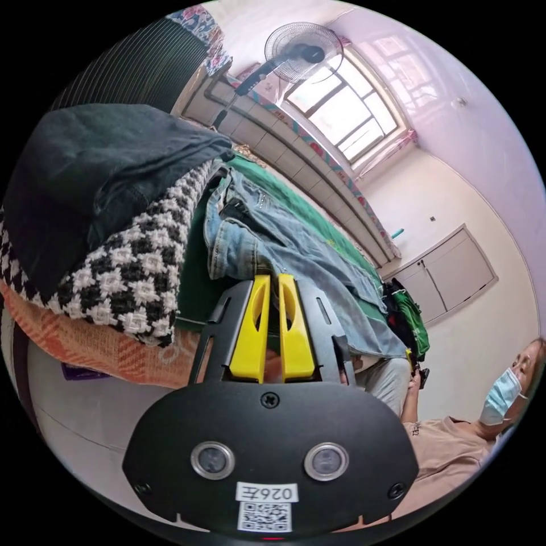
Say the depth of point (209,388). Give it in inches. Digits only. 1.9
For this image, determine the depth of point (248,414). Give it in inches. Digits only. 1.7
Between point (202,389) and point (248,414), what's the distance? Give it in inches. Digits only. 0.8
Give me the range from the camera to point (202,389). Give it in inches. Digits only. 1.9
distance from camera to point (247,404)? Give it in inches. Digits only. 1.8
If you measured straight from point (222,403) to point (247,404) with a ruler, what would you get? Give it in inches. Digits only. 0.4
